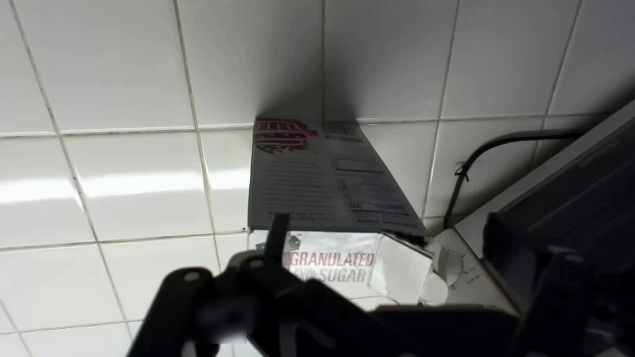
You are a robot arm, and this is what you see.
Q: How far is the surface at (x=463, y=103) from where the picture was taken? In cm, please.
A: Somewhere near 34.4 cm.
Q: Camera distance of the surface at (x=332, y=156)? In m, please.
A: About 0.263 m from the camera.
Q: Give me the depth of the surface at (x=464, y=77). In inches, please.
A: That's 13.0 in.
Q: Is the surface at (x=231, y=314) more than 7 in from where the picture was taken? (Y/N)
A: N
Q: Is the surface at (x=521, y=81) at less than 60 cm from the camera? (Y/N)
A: Y
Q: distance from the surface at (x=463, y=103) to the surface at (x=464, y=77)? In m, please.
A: Roughly 0.025 m.
